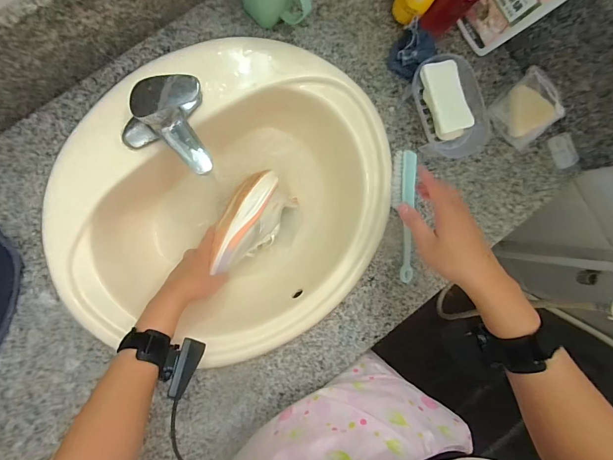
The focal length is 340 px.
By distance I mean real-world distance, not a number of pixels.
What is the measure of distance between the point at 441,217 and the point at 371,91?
27.5 cm

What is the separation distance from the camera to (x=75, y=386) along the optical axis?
47.4cm

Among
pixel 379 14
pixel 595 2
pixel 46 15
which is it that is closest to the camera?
pixel 46 15

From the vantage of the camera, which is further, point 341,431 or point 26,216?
point 26,216

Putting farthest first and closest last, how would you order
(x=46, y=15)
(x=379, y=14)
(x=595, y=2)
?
(x=379, y=14) > (x=595, y=2) > (x=46, y=15)

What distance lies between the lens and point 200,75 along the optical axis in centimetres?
49.3

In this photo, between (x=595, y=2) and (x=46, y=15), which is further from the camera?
(x=595, y=2)

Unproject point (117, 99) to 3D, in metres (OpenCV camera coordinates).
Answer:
(-0.270, -0.185, 0.467)

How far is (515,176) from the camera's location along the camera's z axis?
602mm

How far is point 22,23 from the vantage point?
1.102ft

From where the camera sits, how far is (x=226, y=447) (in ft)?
1.706

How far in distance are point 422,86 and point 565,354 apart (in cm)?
39.2

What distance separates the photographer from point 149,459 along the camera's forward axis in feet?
1.633

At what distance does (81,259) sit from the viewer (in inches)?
18.27

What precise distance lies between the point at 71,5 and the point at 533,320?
582mm

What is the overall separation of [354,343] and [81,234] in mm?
445

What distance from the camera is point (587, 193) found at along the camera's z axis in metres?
0.684

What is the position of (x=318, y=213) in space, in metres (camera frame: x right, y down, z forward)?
(0.021, -0.031, 0.620)

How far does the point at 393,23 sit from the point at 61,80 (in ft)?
1.658

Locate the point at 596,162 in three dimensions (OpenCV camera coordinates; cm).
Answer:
(48.0, -11.3, 59.3)

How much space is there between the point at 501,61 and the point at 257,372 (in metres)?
0.652

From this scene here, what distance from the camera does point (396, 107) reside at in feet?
1.856
